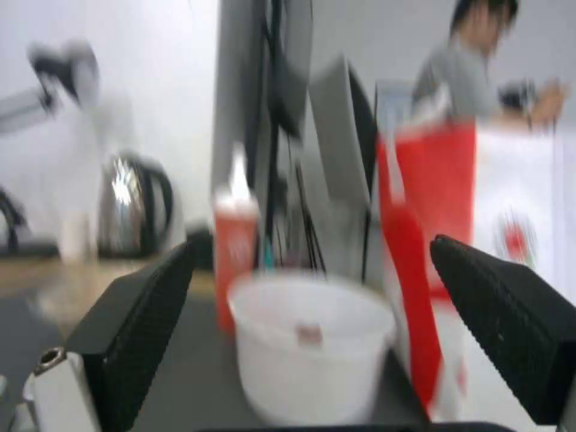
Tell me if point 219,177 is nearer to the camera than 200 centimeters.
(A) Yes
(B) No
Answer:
(A)
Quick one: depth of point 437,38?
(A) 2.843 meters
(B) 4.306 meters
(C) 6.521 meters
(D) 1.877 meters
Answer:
(A)
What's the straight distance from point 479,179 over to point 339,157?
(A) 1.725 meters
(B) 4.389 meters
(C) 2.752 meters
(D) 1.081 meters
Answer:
(A)
